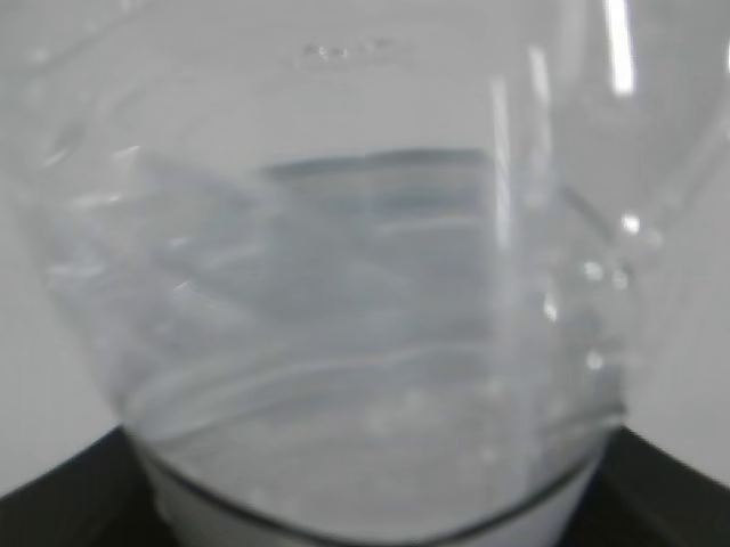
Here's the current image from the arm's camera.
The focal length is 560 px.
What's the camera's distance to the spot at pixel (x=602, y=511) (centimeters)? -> 6.9 centimeters.
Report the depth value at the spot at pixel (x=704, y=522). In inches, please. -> 2.4 inches.
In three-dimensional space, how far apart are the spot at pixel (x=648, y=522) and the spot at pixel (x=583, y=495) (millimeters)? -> 13 millimeters.
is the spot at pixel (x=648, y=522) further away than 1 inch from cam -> Yes.
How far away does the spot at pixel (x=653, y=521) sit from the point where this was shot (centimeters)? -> 6.2 centimeters.
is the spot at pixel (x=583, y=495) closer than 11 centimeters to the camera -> Yes.
